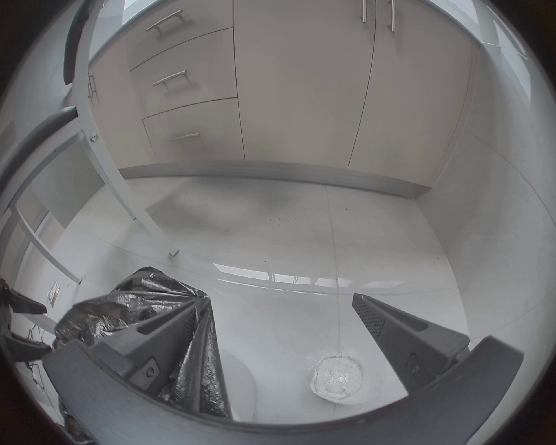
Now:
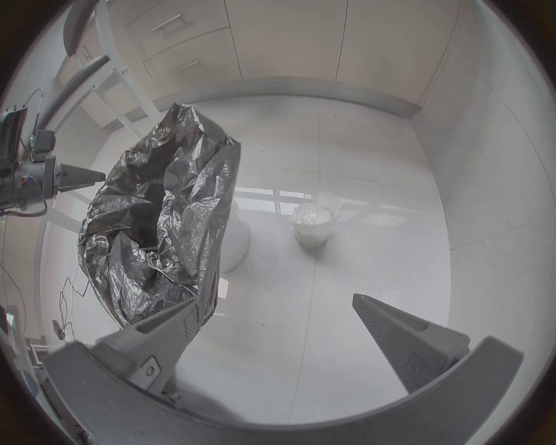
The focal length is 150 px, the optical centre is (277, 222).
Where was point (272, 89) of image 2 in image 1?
[276, 173]
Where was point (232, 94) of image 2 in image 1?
[234, 174]
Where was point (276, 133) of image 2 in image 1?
[283, 234]
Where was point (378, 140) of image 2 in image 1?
[394, 235]
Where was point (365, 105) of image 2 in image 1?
[373, 190]
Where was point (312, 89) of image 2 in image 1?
[320, 176]
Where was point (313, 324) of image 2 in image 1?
out of view
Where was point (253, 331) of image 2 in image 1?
out of view
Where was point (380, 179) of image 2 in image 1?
[403, 288]
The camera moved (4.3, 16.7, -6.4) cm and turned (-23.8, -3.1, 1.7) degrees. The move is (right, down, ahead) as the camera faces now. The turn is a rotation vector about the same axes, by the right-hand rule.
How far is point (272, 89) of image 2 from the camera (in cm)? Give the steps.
Same point in image 1: (276, 173)
Lens distortion: too large to triangulate
Depth ~ 54.5 cm
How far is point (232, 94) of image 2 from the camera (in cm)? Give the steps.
Same point in image 1: (234, 174)
Lens distortion: too large to triangulate
Depth ~ 58.3 cm
